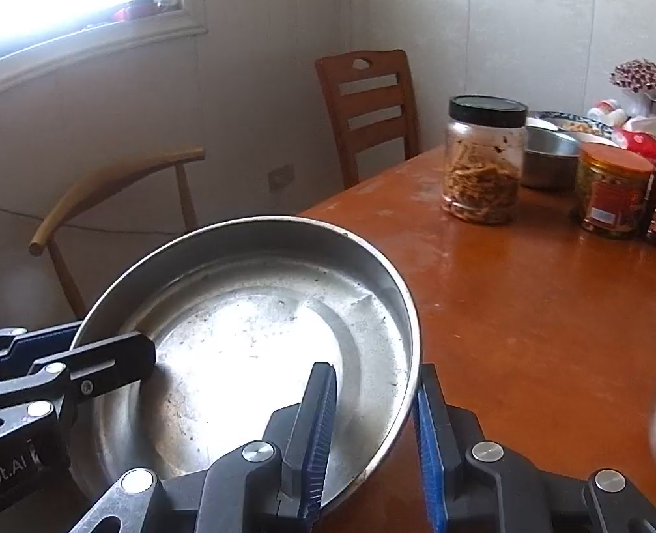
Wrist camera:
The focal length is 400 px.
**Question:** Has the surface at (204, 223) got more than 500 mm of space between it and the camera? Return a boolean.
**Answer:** True

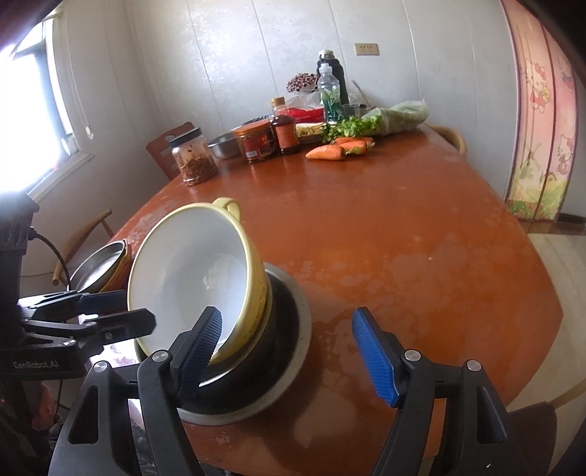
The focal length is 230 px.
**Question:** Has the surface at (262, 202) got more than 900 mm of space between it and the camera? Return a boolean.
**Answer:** False

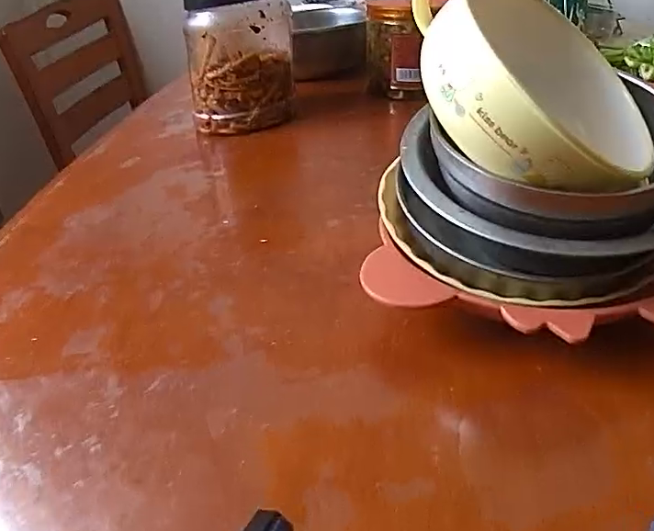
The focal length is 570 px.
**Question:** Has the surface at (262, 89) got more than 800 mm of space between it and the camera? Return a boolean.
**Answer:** False

